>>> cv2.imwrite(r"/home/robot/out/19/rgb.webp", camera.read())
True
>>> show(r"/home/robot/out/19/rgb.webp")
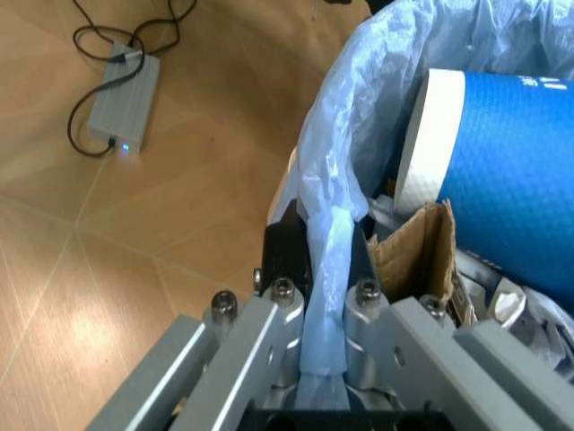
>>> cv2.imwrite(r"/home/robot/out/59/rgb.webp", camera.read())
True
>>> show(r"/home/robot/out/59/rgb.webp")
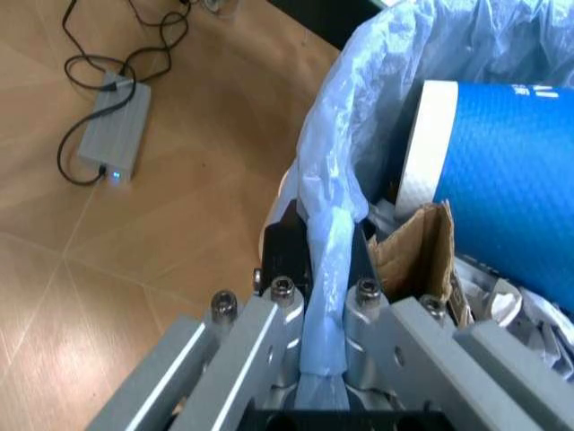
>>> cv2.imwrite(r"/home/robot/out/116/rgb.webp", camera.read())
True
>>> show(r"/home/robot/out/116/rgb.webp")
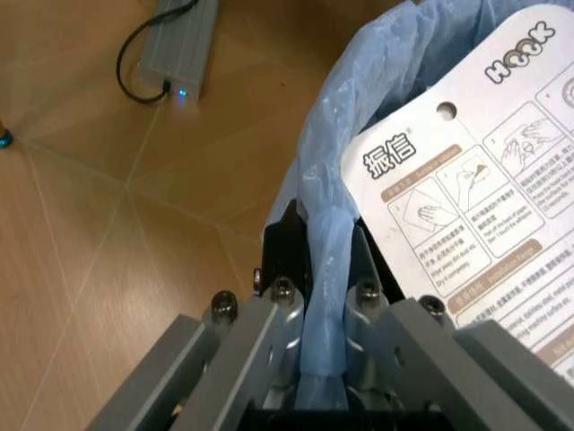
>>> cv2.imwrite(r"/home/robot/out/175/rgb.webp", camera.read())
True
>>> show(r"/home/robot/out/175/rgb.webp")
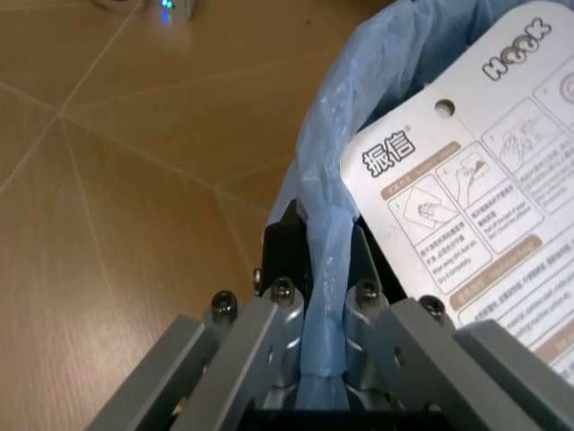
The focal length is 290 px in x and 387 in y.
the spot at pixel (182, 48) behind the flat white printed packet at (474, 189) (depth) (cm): 33.8
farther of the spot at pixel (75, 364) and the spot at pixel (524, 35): spot at pixel (75, 364)
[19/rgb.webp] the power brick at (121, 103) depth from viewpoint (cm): 83.9
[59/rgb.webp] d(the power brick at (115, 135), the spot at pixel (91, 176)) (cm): 10.9
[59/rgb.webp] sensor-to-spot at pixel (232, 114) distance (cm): 109.6
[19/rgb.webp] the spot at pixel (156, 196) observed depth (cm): 84.4
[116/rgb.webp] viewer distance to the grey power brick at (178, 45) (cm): 68.2
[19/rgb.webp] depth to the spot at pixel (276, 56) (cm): 120.3
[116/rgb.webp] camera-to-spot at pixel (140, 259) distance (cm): 57.2
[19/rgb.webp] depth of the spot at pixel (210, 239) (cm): 87.0
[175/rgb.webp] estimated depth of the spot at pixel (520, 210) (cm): 10.2
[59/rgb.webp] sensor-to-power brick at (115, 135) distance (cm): 84.3
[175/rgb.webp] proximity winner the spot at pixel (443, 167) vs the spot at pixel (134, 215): spot at pixel (443, 167)
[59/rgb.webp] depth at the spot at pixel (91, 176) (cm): 81.6
